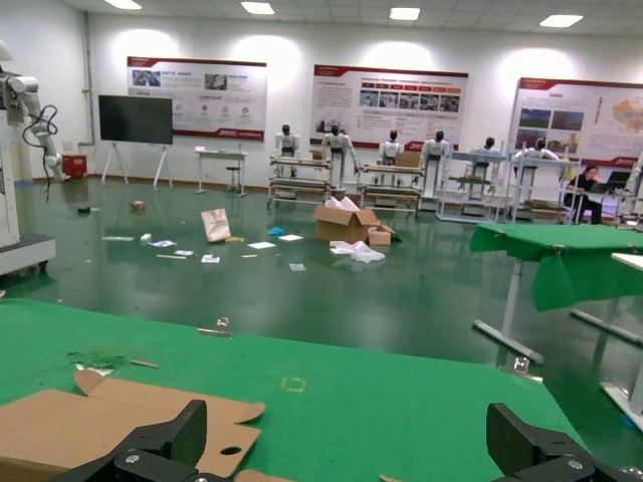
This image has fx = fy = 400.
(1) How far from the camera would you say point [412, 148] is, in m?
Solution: 6.85
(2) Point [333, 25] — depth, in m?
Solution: 6.57
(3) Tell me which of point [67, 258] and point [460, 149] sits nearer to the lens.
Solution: point [67, 258]
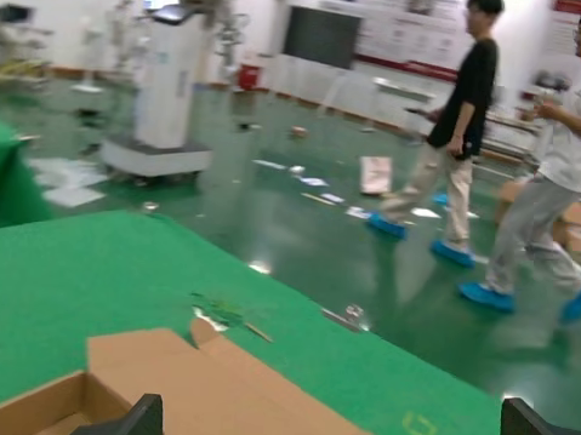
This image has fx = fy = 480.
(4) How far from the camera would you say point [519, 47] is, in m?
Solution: 6.25
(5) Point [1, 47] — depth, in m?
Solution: 5.33
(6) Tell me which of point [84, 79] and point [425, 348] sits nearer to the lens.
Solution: point [425, 348]
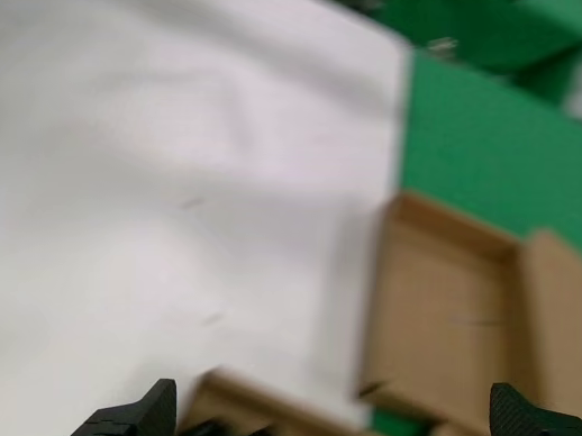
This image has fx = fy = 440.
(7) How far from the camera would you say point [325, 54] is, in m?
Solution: 0.72
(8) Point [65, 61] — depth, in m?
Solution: 0.53
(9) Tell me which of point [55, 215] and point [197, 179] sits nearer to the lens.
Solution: point [55, 215]
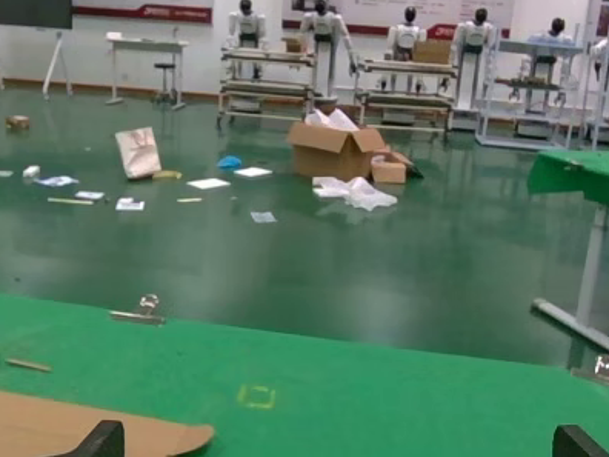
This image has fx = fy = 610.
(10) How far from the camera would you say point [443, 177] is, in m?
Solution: 4.74
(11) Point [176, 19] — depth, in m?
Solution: 7.02
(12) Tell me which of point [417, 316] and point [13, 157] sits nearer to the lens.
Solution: point [417, 316]
